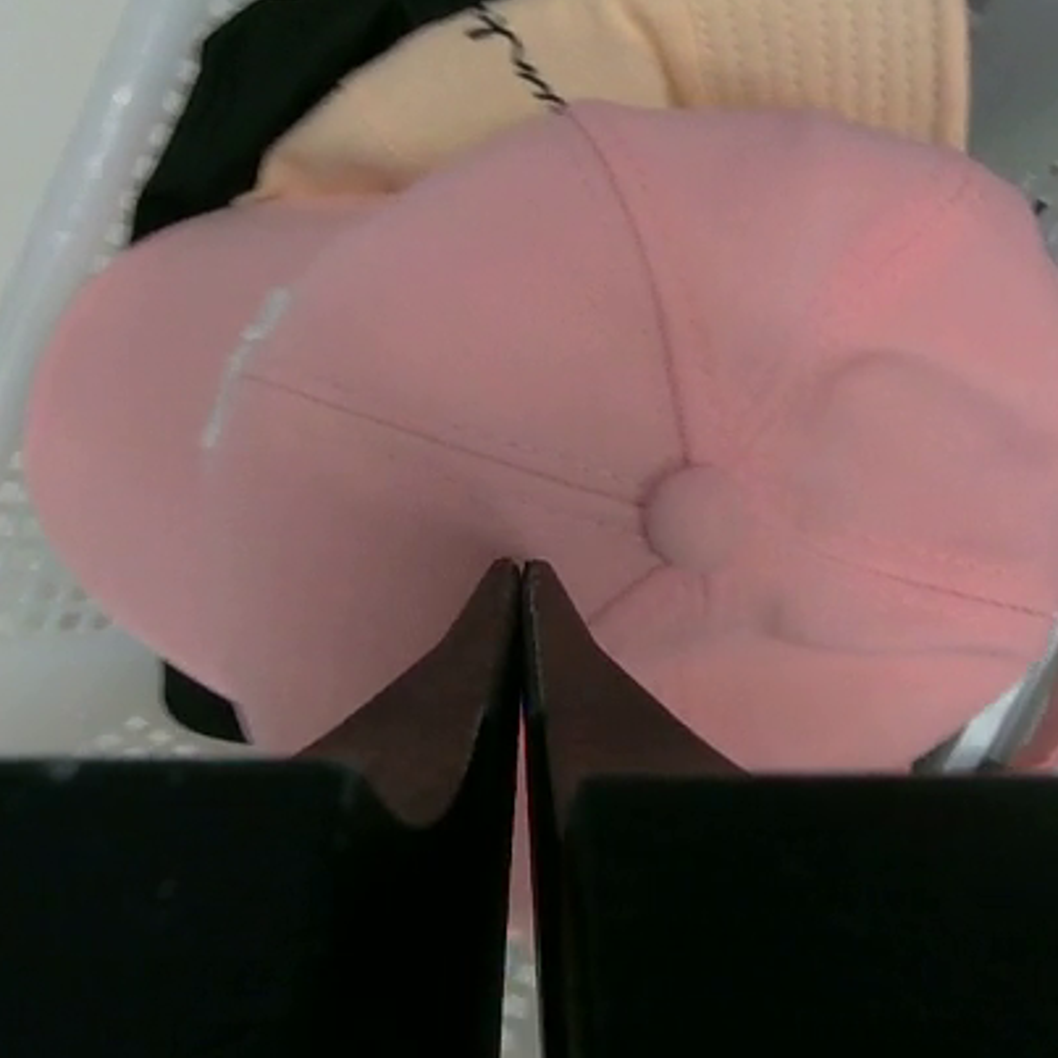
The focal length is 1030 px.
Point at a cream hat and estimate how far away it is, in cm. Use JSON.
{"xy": [733, 35], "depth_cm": 23.0}
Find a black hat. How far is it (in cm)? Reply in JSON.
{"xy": [316, 43], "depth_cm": 27.3}
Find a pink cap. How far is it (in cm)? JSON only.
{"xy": [733, 347], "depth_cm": 16.3}
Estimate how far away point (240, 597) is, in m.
0.183
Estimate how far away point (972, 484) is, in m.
0.164
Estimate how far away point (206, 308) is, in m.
0.251
